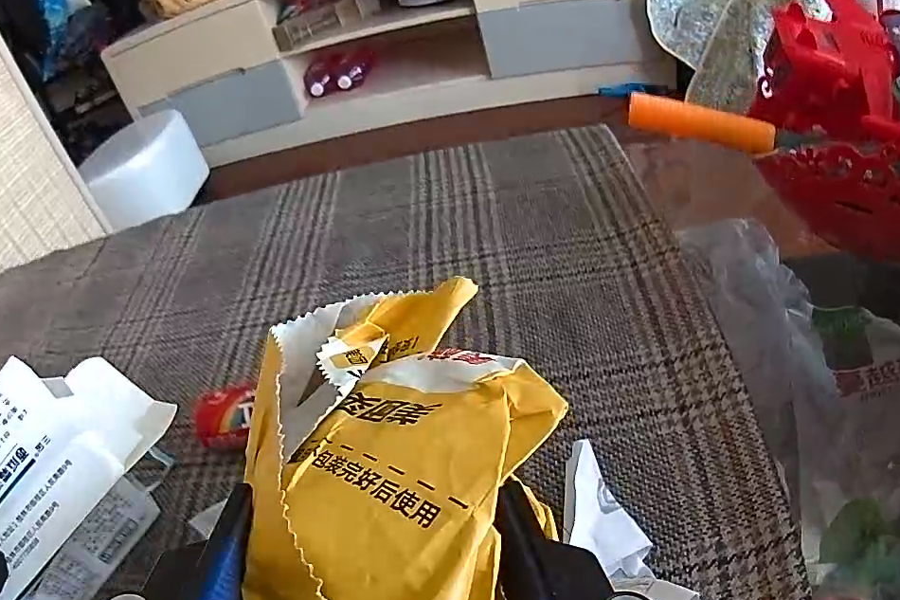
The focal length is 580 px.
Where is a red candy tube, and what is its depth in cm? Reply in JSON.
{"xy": [222, 414], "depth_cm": 28.7}
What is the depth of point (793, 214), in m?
0.280
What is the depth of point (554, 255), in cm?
33.5
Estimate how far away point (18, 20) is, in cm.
153.9
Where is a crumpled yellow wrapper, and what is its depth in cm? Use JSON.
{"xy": [400, 519], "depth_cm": 10.1}
